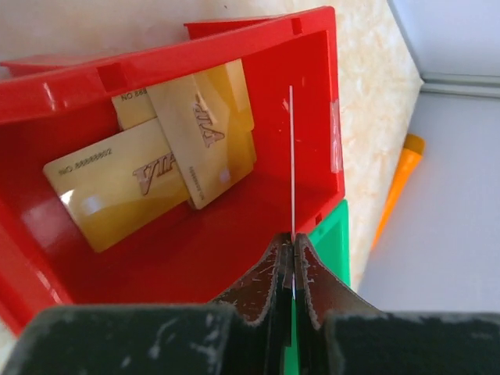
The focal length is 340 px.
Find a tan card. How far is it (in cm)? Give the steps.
Pixel: (131, 103)
Endpoints: (117, 114), (150, 102)
Apparent span = √((150 - 117)² + (114 - 102)²) = 35 px
True span ≈ 1.7 cm
Distance = focal length × true span / apparent span = 340 × 1.7 / 35 = 16.5 cm
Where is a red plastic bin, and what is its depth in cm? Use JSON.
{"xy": [41, 113], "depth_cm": 8.7}
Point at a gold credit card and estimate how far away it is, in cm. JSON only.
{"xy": [115, 180], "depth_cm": 17.2}
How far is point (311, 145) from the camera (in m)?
0.22
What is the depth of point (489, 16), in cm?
39.7
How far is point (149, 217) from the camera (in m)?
0.19
